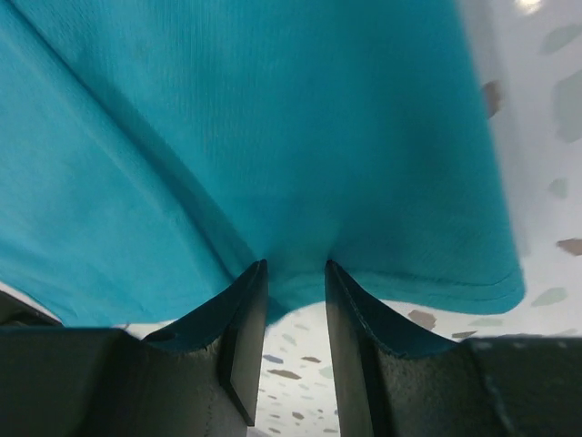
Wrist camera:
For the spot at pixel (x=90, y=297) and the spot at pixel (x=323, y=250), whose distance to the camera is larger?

The spot at pixel (x=90, y=297)

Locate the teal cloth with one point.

(x=273, y=118)

